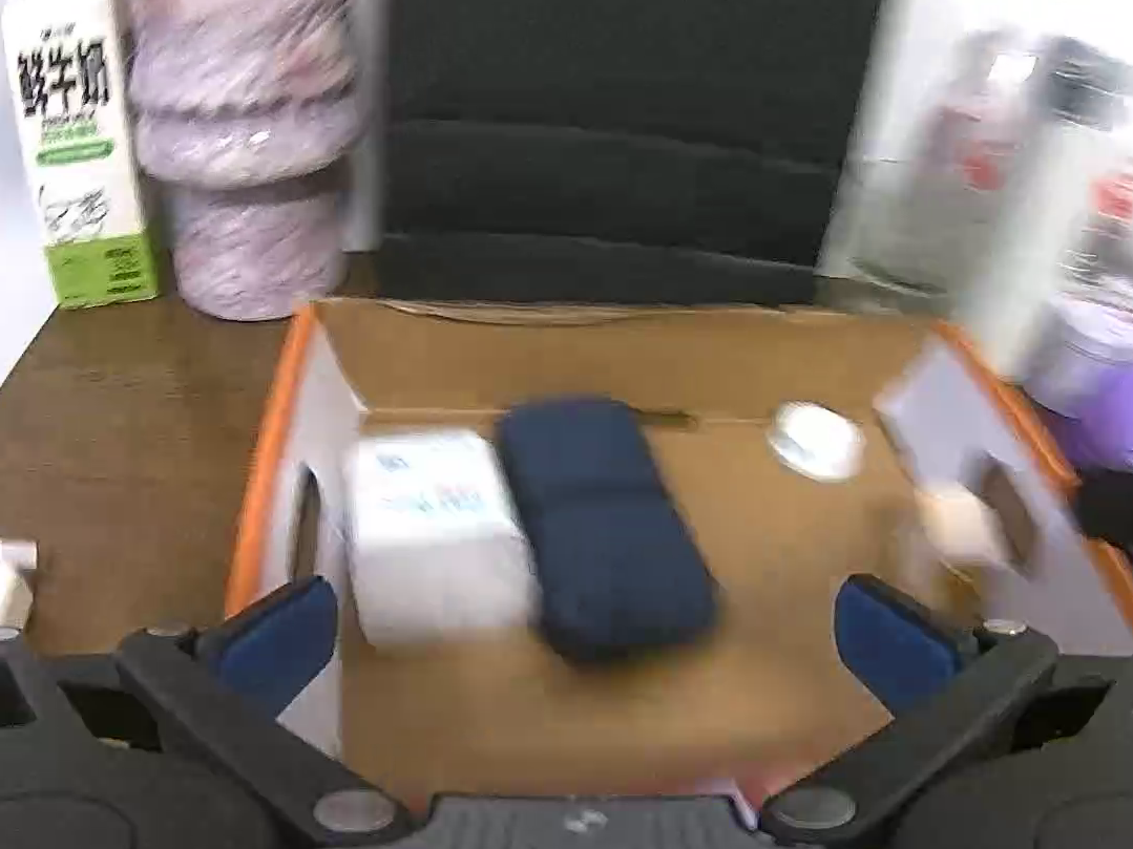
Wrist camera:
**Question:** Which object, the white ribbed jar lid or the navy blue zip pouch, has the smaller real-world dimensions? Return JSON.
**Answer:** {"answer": "white ribbed jar lid"}

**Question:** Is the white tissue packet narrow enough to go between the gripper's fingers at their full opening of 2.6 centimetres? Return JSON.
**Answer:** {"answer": false}

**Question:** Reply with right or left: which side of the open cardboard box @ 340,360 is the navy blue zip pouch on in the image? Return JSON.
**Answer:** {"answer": "right"}

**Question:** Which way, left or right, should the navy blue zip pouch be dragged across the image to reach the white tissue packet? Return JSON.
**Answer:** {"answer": "left"}

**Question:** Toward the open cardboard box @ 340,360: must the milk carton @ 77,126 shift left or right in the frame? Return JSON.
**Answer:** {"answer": "right"}

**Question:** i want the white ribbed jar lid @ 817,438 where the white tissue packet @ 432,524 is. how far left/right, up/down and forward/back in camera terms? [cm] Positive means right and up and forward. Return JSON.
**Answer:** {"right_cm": -17.4, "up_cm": -2.5, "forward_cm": -10.6}

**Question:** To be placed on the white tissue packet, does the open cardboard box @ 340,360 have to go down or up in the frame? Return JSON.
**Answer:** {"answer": "down"}

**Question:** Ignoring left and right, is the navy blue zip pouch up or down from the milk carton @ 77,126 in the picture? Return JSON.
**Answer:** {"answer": "down"}

